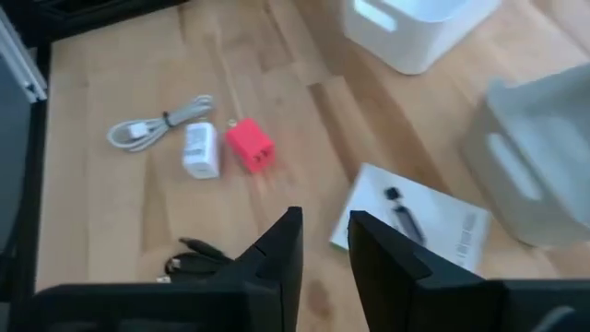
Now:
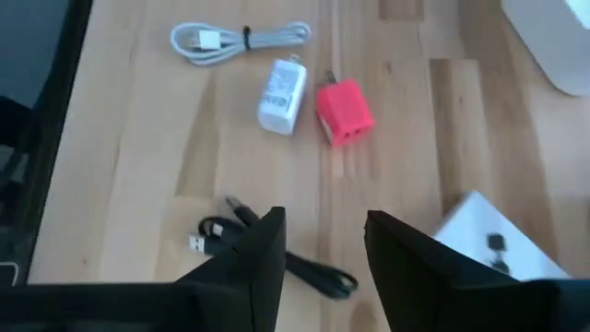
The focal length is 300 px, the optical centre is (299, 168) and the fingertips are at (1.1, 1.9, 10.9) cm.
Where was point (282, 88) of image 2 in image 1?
[196, 142]
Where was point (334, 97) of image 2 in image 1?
[237, 135]
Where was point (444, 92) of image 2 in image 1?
[325, 105]
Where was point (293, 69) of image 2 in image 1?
[201, 127]
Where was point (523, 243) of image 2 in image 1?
[414, 187]
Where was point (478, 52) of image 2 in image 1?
[342, 69]
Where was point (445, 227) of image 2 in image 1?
[352, 195]
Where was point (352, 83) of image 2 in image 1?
[249, 120]
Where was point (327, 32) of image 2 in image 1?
[227, 95]
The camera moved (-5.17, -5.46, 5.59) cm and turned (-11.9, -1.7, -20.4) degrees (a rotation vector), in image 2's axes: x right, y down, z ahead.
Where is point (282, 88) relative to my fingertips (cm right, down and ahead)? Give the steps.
In image 1: (196, 142)
Lens distortion: small
Corrected for the turn = (196, 142) rotated by (11.9, 1.7, 20.4) degrees = (228, 44)
Disparity in x = 228 - 282 = -54 px
Pixels from centre = 228 - 299 = -71 px
Depth = (focal length × move right - pixels from centre × move ahead) / disparity = (300 × (-5.17) - (-71) × 5.59) / (-54) = (-1551 - (-396.89)) / (-54) = -1154.11 / (-54) = 21.4 cm
Right of the camera = (x - centre x) × depth / focal length = (282 - 299) × 21.4 / 300 = -1.2 cm
Down from the camera = (y - centre y) × depth / focal length = (88 - 168) × 21.4 / 300 = -5.7 cm
Offset = (right, down, depth) - fingertips = (-1.2, -5.7, 21.4) - (1.1, 1.9, 10.9) = (-2.3, -7.6, 10.5) cm
Would the fingertips close on that exact spot? no
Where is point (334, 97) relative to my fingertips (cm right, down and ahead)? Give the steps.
In image 1: (237, 135)
Lens distortion: small
Corrected for the turn = (237, 135) rotated by (11.9, 1.7, 20.4) degrees = (270, 52)
Disparity in x = 270 - 334 = -64 px
Pixels from centre = 270 - 299 = -29 px
Depth = (focal length × move right - pixels from centre × move ahead) / disparity = (300 × (-5.17) - (-29) × 5.59) / (-64) = (-1551 - (-162.11)) / (-64) = -1388.89 / (-64) = 21.7 cm
Right of the camera = (x - centre x) × depth / focal length = (334 - 299) × 21.7 / 300 = 2.5 cm
Down from the camera = (y - centre y) × depth / focal length = (97 - 168) × 21.7 / 300 = -5.1 cm
Offset = (right, down, depth) - fingertips = (2.5, -5.1, 21.7) - (1.1, 1.9, 10.9) = (1.4, -7.0, 10.8) cm
Would the fingertips close on that exact spot? no
